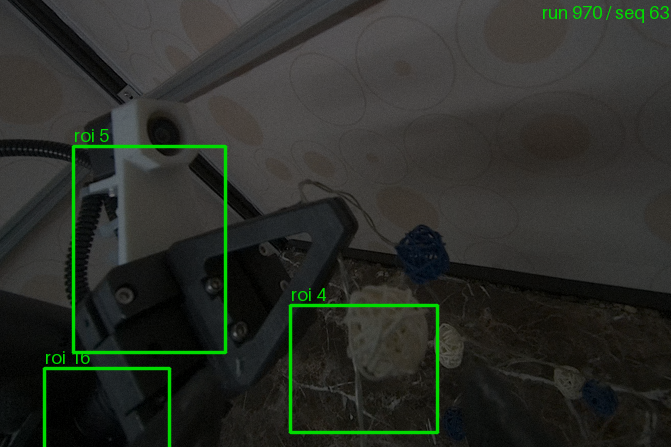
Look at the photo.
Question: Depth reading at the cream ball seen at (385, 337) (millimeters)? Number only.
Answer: 115

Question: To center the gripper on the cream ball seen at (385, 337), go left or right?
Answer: right

